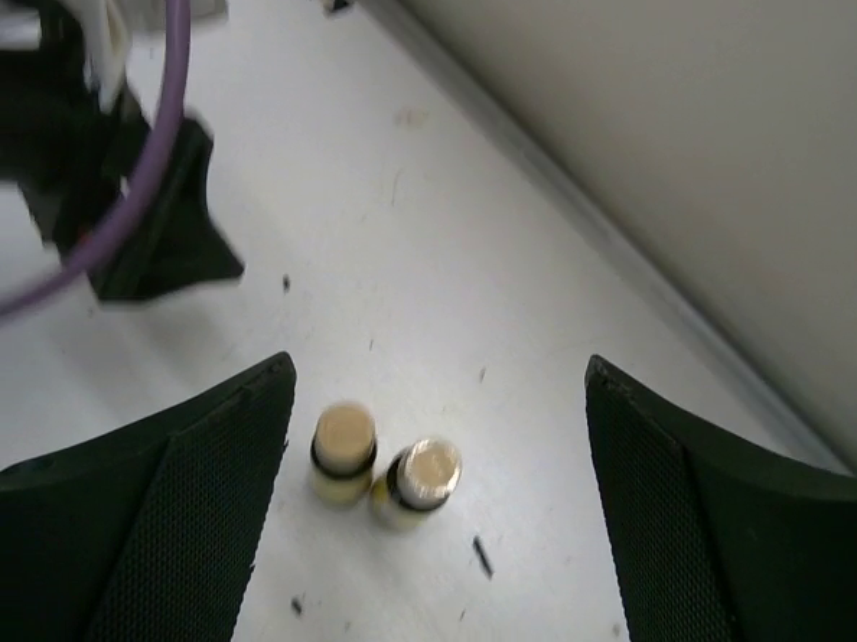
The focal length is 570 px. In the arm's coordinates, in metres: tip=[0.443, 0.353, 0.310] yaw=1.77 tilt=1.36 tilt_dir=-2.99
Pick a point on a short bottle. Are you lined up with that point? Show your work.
Short bottle: pixel (419, 482)
Going straight down, the gripper lands at: (382, 484)
Offset right in the picture ≈ 0.014 m
Offset up in the picture ≈ -0.008 m
Picture right, in the arm's axes = (cos(yaw), sin(yaw)) = (cos(1.77), sin(1.77)) = (-0.198, 0.980)
Picture up, in the arm's axes = (-sin(yaw), cos(yaw)) = (-0.980, -0.198)
Move = offset right × picture right + offset up × picture up = 0.014 × (-0.198, 0.980) + (-0.008) × (-0.980, -0.198) = (0.005, 0.015) m
Goal = tip + move = (0.443, 0.353) + (0.005, 0.015) = (0.448, 0.368) m
Length of the move = √(0.005² + 0.015²) = 0.016 m
Lined up (within 0.02 m)? 0.016 < 0.02, so yes
